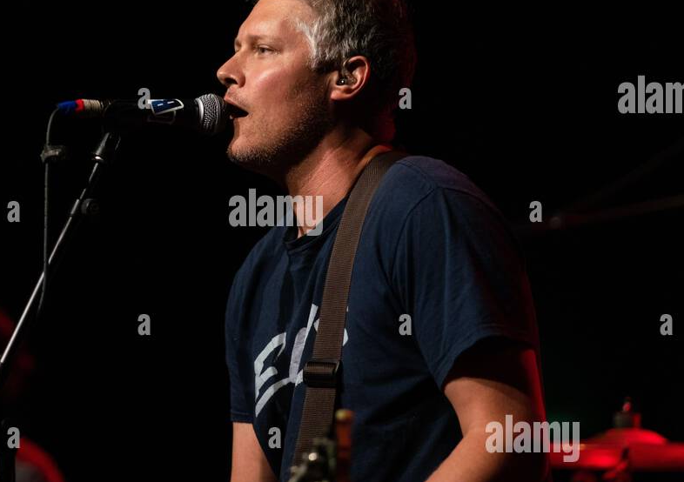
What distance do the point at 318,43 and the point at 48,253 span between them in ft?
3.03

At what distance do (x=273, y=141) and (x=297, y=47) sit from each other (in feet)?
0.89

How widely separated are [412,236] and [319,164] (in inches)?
22.2

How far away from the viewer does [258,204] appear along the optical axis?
436 cm

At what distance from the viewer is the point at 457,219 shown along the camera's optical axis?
2570 mm

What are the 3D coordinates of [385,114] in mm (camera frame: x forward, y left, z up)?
(3251, -115, 338)

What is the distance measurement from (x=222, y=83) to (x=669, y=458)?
208 centimetres

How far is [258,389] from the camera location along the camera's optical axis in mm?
2965

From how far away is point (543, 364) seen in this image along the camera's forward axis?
6464 millimetres

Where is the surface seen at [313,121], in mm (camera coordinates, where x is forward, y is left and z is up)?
(3092, 72, 305)

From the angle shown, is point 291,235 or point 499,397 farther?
point 291,235

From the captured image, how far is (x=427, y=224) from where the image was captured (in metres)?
2.58

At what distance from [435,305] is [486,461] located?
0.35 m

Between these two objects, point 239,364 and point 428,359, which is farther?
point 239,364

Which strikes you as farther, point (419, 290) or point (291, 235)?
point (291, 235)

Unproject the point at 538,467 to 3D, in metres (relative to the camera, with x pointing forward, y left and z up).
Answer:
(2.40, -0.39, -0.45)

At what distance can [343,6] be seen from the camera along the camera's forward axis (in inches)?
127

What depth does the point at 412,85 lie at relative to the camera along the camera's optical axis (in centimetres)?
562

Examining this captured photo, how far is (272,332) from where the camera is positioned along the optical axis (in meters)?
2.99

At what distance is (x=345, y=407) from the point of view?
263cm

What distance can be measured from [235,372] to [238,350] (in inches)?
2.4
